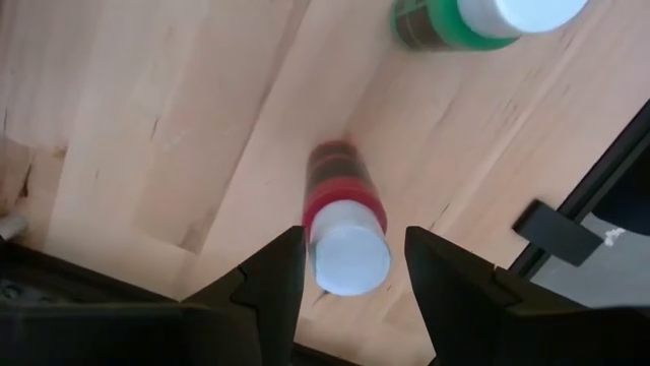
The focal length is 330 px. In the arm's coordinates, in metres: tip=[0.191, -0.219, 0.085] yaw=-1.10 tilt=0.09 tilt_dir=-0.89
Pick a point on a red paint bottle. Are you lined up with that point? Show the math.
Red paint bottle: at (343, 193)
Going straight down, the gripper lands at: (358, 242)
Gap right in the picture ≈ -0.003 m
Gap up in the picture ≈ 0.010 m
Picture right, in the arm's axes = (cos(yaw), sin(yaw)) = (cos(-1.10), sin(-1.10)) = (0.454, -0.891)
Picture up, in the arm's axes = (-sin(yaw), cos(yaw)) = (0.891, 0.454)
Move = gap right × picture right + gap up × picture up = -0.003 × (0.454, -0.891) + 0.010 × (0.891, 0.454) = (0.008, 0.007) m
Goal = tip + move = (0.191, -0.219) + (0.008, 0.007) = (0.199, -0.212) m
Distance to move = √(0.008² + 0.007²) = 0.011 m
Lined up (within 0.02 m)? 0.011 < 0.02, so yes
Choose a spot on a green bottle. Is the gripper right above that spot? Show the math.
Green bottle: at (458, 23)
Going straight down, the gripper lands at: (358, 242)
Gap right in the picture ≈ 0.031 m
Gap up in the picture ≈ 0.068 m
Picture right, in the arm's axes = (cos(yaw), sin(yaw)) = (cos(-1.10), sin(-1.10)) = (0.454, -0.891)
Picture up, in the arm's axes = (-sin(yaw), cos(yaw)) = (0.891, 0.454)
Move = gap right × picture right + gap up × picture up = 0.031 × (0.454, -0.891) + 0.068 × (0.891, 0.454) = (0.075, 0.003) m
Goal = tip + move = (0.191, -0.219) + (0.075, 0.003) = (0.266, -0.216) m
Distance to move = √(0.075² + 0.003²) = 0.075 m
Lined up (within 0.02 m)? 0.075 ≥ 0.02, so no
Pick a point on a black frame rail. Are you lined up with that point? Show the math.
Black frame rail: at (606, 171)
Going straight down, the gripper lands at: (358, 242)
Gap right in the picture ≈ 0.173 m
Gap up in the picture ≈ -0.005 m (as if seen from straight overhead; perspective puts the point's pixel above the landing spot)
Picture right, in the arm's axes = (cos(yaw), sin(yaw)) = (cos(-1.10), sin(-1.10)) = (0.454, -0.891)
Picture up, in the arm's axes = (-sin(yaw), cos(yaw)) = (0.891, 0.454)
Move = gap right × picture right + gap up × picture up = 0.173 × (0.454, -0.891) + (-0.005) × (0.891, 0.454) = (0.074, -0.156) m
Goal = tip + move = (0.191, -0.219) + (0.074, -0.156) = (0.265, -0.375) m
Distance to move = √(0.074² + (-0.156)²) = 0.173 m
Lined up (within 0.02 m)? 0.173 ≥ 0.02, so no
